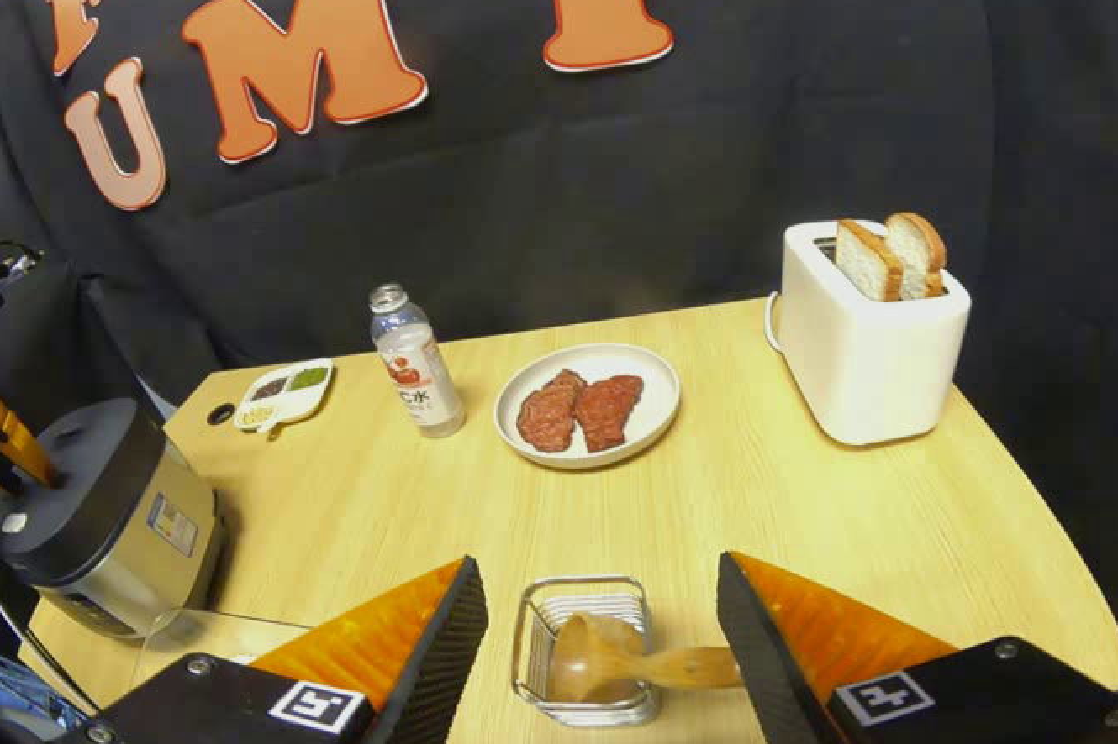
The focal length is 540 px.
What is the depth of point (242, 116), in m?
0.601
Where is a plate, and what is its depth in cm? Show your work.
Position in the image: (599, 360)
Edges: (495, 405), (676, 405)
Size in the image = 676 - 495 = 181 px
True size: about 20.2 cm
Depth = focal length * true size / size in the image = 540 * 20.2 / 181 = 60.3 cm
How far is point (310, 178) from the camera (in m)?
0.671
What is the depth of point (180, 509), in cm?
37.2
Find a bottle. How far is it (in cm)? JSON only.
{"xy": [406, 338], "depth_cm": 52.6}
